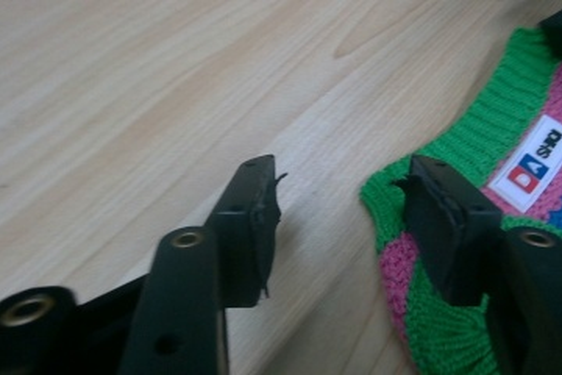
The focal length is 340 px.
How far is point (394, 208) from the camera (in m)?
0.112
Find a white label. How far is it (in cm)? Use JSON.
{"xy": [523, 177], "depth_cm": 11.5}
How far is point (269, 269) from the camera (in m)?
0.088
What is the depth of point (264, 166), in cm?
9.7
